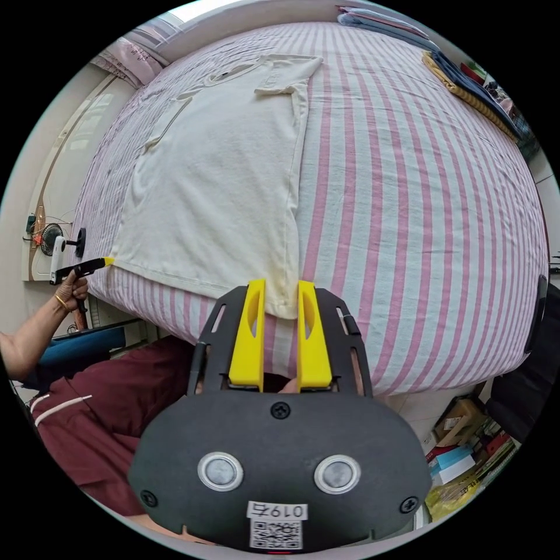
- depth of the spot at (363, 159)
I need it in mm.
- Depth: 167 millimetres.
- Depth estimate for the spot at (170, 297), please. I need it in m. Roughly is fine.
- The camera is 0.24 metres from the spot at (170, 297).
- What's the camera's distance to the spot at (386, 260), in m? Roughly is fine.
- Approximately 0.17 metres.
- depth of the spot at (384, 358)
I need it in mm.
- About 162 millimetres.
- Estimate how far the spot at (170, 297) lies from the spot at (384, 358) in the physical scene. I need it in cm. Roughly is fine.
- About 33 centimetres apart.
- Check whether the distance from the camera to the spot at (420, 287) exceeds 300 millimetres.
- no
